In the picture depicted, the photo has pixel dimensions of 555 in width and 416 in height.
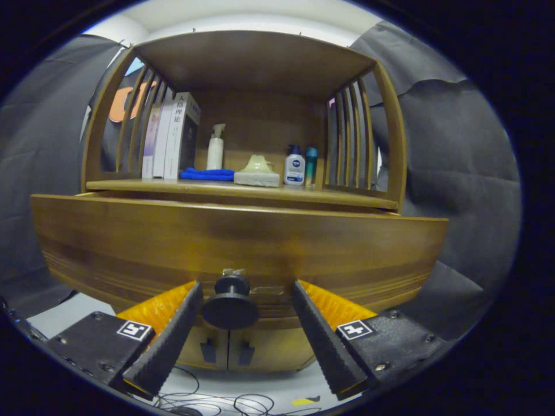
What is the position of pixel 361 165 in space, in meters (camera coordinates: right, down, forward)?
(0.203, -0.115, 0.403)

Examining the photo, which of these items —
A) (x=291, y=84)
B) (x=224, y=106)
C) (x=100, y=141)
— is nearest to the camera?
(x=100, y=141)

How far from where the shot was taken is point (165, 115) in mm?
342

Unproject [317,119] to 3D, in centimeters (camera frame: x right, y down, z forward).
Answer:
(15.1, -34.9, 56.5)

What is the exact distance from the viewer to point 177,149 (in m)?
0.373

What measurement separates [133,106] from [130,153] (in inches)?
5.23

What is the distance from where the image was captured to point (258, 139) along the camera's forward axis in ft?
1.799

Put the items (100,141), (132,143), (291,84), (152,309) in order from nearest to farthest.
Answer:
(152,309) → (100,141) → (132,143) → (291,84)

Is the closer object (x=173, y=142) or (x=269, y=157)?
(x=173, y=142)

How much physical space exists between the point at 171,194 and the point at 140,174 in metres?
0.264

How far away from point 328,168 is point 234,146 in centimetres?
30.8

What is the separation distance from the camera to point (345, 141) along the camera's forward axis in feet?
1.474

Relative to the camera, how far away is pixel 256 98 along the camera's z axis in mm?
518

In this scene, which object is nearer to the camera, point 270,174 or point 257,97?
point 270,174

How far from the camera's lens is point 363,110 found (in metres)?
0.339

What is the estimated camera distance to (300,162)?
53.9 centimetres

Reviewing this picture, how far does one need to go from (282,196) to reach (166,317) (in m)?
0.192

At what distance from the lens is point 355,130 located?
390 millimetres

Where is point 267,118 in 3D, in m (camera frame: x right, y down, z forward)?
(-0.022, -0.332, 0.539)

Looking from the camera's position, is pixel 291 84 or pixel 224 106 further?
pixel 224 106

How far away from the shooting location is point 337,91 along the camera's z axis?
44.8 cm

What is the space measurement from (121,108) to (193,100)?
2.313 feet

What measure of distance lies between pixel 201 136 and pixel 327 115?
42.7 centimetres
